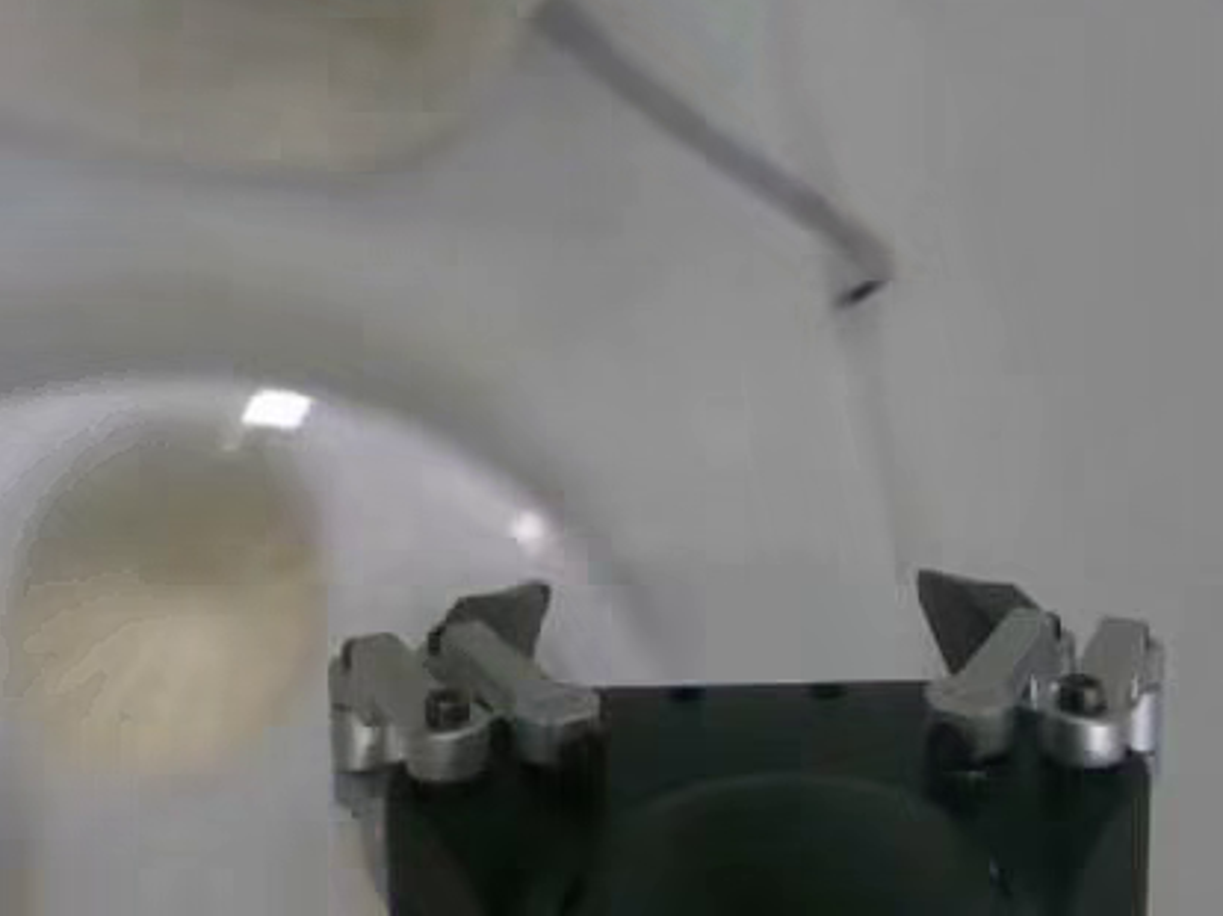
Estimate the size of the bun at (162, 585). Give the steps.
Actual size ≈ 10.1 cm
Edges: (162, 424), (162, 775)
Apparent size = 775 − 424 = 351 px
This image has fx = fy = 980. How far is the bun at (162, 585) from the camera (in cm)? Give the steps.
Distance = focal length × actual size / apparent size = 980 × 10.1 / 351 = 28.2 cm
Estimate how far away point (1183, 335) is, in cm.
52.4
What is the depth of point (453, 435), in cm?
38.0
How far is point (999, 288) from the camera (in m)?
0.533
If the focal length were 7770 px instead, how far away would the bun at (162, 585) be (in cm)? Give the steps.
Distance = focal length × actual size / apparent size = 7770 × 10.1 / 351 = 223.6 cm
